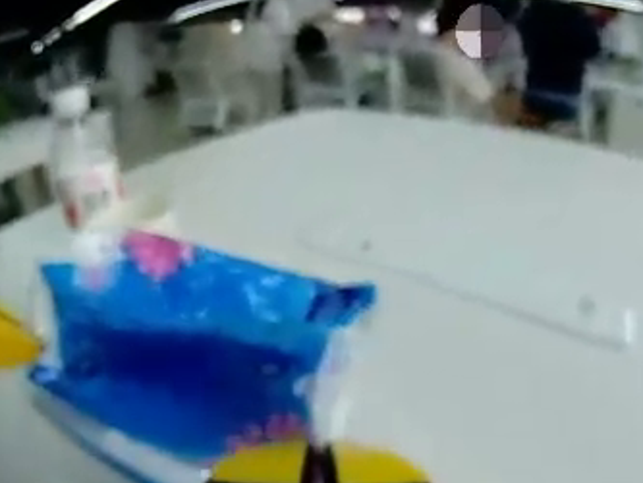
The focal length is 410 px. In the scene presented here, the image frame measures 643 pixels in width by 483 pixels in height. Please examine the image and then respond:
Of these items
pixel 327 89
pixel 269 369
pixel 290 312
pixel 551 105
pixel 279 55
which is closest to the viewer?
pixel 269 369

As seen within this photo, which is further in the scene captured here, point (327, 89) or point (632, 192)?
point (327, 89)

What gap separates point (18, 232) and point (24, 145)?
1449 mm

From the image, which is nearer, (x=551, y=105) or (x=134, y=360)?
(x=134, y=360)

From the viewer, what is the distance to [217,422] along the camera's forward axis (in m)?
0.12

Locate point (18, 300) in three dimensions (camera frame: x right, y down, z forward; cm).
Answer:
(-29.9, 5.5, 32.2)

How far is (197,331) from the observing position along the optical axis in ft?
0.43

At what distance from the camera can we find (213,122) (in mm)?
2837

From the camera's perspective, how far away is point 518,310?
26.9 centimetres

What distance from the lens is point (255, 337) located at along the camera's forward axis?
12.9 centimetres

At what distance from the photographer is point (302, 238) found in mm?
391

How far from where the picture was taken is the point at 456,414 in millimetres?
197

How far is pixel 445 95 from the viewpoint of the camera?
209.5 cm

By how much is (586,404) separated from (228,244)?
330mm

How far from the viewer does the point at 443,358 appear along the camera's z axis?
0.774 ft

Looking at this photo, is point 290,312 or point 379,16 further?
point 379,16

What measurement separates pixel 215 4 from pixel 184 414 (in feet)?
17.48

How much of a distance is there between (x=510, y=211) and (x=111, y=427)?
1.375 ft

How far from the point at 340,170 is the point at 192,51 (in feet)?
13.92

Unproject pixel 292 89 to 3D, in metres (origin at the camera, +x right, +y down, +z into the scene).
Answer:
(-0.221, -1.192, 3.066)

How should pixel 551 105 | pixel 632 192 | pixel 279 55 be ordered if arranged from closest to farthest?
1. pixel 632 192
2. pixel 551 105
3. pixel 279 55

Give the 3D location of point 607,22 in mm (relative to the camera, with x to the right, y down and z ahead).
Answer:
(3629, -2828, 3720)

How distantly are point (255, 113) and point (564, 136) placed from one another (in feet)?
7.26
